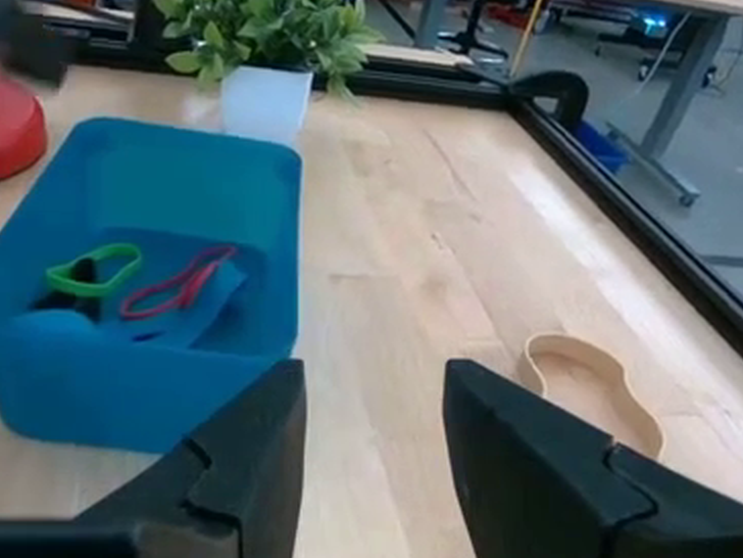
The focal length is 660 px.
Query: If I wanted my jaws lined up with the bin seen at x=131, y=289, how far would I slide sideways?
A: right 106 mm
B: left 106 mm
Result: B: left 106 mm
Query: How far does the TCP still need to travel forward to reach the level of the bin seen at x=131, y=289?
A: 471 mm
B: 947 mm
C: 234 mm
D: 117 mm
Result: C: 234 mm
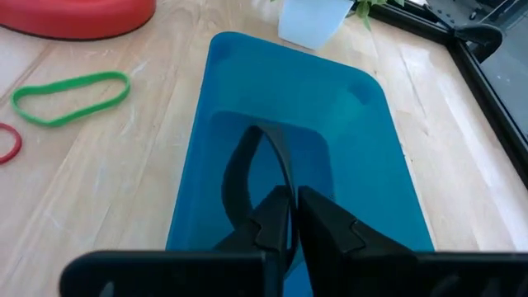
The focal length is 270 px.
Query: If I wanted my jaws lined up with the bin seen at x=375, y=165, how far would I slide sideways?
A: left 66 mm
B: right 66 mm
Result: B: right 66 mm
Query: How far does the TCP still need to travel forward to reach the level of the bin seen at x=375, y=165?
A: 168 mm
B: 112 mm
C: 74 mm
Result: C: 74 mm
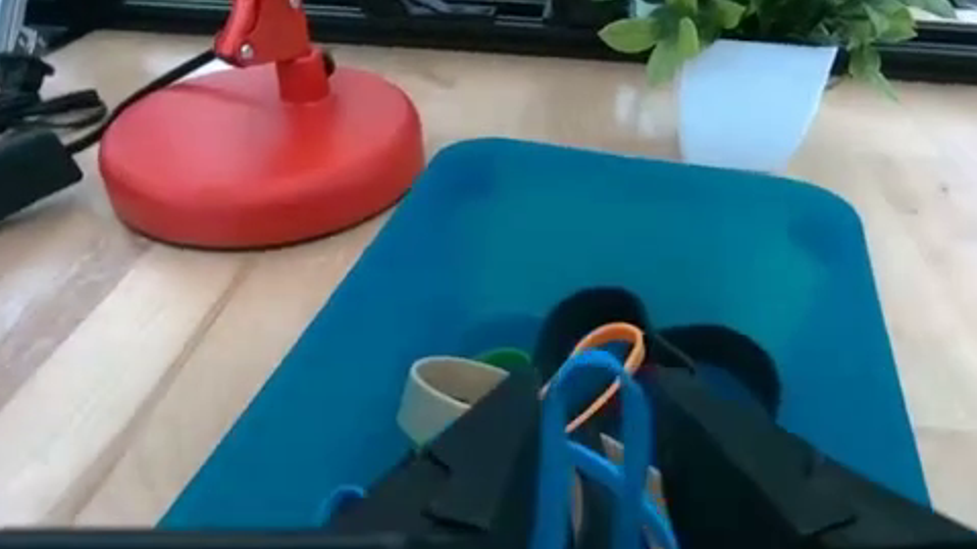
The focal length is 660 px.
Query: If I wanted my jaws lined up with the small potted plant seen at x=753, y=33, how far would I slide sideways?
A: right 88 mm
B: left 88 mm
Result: A: right 88 mm
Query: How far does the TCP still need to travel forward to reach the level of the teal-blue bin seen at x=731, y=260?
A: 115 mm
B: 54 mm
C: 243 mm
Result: A: 115 mm
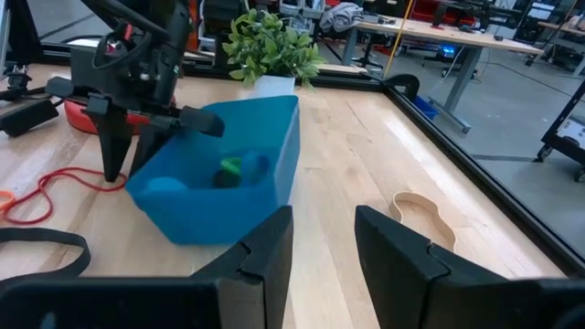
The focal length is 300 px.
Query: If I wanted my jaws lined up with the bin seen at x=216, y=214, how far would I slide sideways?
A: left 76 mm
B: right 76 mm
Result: A: left 76 mm
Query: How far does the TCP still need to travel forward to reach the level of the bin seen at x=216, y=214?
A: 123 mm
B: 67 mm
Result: A: 123 mm
